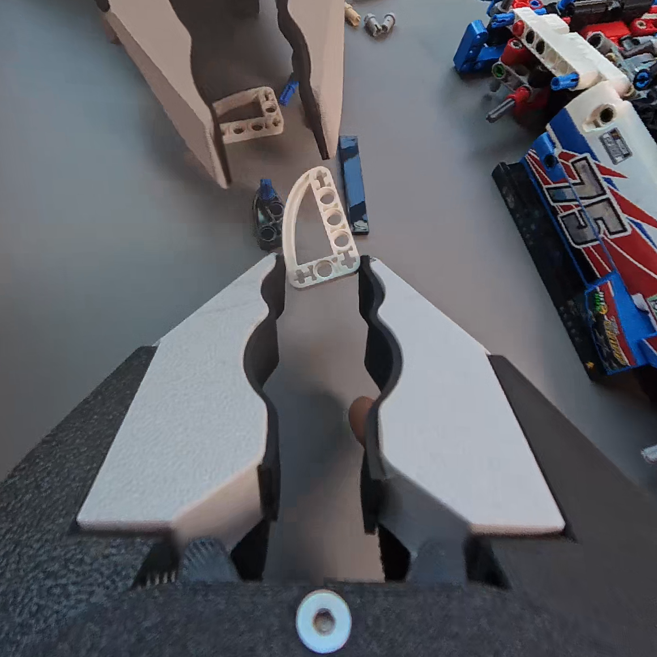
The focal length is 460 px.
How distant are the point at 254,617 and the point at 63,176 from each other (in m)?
0.185

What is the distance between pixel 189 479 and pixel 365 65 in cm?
20.9

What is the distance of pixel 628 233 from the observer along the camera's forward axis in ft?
0.509

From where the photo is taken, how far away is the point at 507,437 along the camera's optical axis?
0.077m

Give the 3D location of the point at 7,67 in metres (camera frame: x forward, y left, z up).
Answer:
(0.191, 0.140, 0.114)

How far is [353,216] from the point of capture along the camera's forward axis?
0.601 feet

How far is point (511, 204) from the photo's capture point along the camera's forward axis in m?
0.192

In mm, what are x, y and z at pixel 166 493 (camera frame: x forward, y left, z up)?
(68, 24, -24)

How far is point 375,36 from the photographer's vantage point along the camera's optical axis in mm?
218

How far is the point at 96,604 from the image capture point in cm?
5.6

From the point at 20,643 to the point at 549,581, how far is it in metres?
0.062

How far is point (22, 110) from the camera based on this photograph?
0.186 metres

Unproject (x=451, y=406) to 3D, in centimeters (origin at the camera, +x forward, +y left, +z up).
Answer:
(8.2, -2.2, -1.3)

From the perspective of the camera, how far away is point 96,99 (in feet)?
0.626

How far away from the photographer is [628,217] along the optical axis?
0.154 metres
